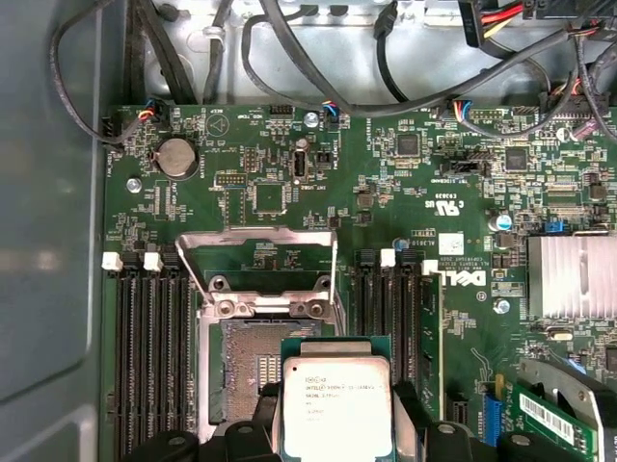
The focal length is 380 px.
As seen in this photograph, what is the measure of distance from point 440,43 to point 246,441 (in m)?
0.226

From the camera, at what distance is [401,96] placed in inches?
8.19

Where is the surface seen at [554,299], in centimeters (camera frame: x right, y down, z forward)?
(12.3, 3.1, 18.8)

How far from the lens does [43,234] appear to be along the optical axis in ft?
0.530

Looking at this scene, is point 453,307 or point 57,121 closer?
point 57,121

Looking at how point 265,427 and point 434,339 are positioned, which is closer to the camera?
point 265,427

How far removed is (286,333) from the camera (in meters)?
0.195

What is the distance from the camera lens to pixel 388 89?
8.32 inches

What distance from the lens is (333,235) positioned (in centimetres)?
19.6

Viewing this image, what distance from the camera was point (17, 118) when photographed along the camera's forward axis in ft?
0.481

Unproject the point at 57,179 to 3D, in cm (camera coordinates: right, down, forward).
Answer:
(-11.2, -2.6, 17.0)

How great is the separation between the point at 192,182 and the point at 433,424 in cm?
15.9

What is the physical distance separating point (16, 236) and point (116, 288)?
59 millimetres

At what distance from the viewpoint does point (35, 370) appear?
0.155 meters

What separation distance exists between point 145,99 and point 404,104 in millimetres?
148

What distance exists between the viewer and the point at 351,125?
0.204m

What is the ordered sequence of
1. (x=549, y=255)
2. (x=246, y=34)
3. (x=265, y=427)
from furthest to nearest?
(x=549, y=255) > (x=246, y=34) > (x=265, y=427)

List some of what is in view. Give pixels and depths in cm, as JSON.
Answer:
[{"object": "green motherboard", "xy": [288, 164], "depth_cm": 20.3}, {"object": "cpu cover", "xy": [253, 235], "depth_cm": 19.9}]
